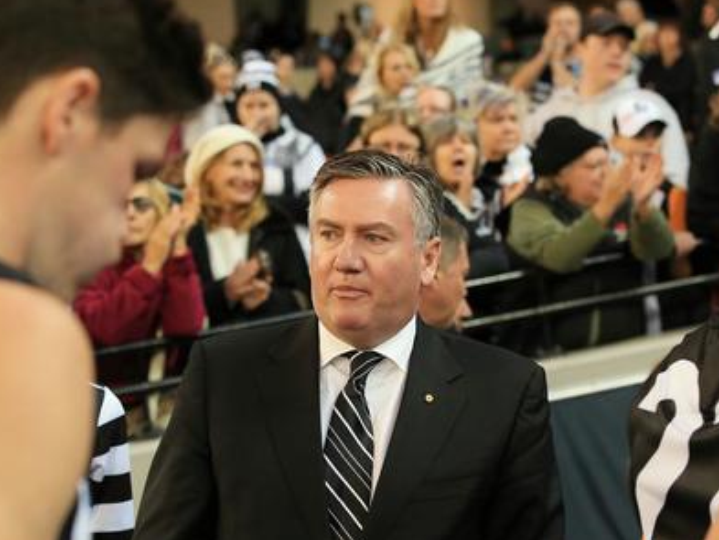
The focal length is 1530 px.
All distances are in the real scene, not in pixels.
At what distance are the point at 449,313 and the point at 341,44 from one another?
460 inches

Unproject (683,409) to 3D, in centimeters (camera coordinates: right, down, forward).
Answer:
(61, 26, 284)

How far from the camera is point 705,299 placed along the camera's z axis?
22.2ft

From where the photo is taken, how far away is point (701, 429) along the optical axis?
2.79m

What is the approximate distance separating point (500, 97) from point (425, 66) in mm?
1124

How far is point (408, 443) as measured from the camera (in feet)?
11.0

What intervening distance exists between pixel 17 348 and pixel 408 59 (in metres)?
6.96

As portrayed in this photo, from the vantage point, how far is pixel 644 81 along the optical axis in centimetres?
1041

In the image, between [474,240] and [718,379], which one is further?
[474,240]

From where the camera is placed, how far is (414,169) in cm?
370

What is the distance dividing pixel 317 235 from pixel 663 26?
8036 millimetres

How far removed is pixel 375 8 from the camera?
889 inches

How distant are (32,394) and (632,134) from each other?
5.53 meters

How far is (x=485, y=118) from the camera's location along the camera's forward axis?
739 centimetres

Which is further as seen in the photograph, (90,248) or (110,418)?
(110,418)

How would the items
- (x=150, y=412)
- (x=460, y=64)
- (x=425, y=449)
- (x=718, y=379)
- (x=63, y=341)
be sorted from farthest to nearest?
(x=460, y=64) → (x=150, y=412) → (x=425, y=449) → (x=718, y=379) → (x=63, y=341)

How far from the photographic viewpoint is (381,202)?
359 centimetres

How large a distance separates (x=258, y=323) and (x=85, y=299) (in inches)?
24.6

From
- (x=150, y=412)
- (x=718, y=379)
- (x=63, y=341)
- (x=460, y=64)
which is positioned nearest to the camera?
(x=63, y=341)

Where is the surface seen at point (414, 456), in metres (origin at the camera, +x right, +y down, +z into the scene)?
(0.12, 0.41, 3.33)

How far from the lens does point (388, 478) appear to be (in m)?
3.29

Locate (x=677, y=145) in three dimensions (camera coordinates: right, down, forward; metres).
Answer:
(1.59, -0.62, 7.61)
